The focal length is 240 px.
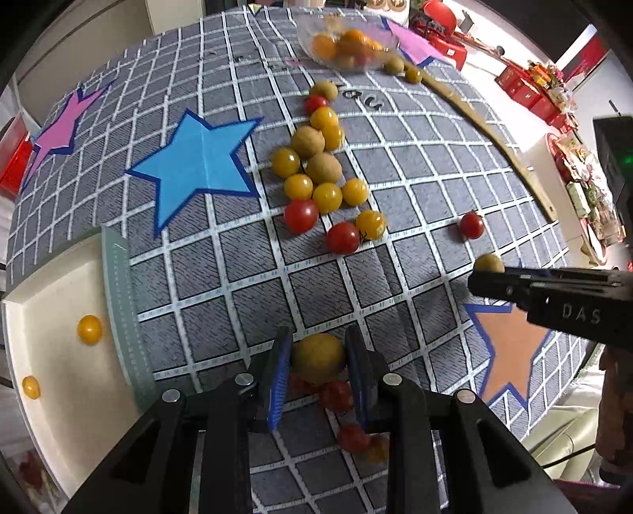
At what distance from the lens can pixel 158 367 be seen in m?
0.134

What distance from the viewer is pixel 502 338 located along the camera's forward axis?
0.173m

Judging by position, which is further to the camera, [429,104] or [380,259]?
[429,104]

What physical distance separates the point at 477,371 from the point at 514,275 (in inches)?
3.77

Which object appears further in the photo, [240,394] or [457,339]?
[457,339]

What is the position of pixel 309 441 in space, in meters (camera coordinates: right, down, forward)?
(-0.007, 0.118, 0.137)

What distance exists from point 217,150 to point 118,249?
0.369 ft

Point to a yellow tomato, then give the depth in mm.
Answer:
(319, 356), 106 mm

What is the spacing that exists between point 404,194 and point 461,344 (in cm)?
13.2

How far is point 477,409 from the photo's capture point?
0.056 metres

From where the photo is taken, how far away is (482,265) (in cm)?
14.8

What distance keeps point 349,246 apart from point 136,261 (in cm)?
15.9

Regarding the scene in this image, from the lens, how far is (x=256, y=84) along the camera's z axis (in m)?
0.198

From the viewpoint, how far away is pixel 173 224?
6.22 inches

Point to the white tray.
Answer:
(51, 301)

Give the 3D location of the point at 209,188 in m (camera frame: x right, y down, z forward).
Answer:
(-0.084, -0.063, 0.167)

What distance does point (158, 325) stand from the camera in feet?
0.461

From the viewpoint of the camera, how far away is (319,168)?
6.36 inches

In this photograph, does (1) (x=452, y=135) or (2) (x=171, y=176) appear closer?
(2) (x=171, y=176)
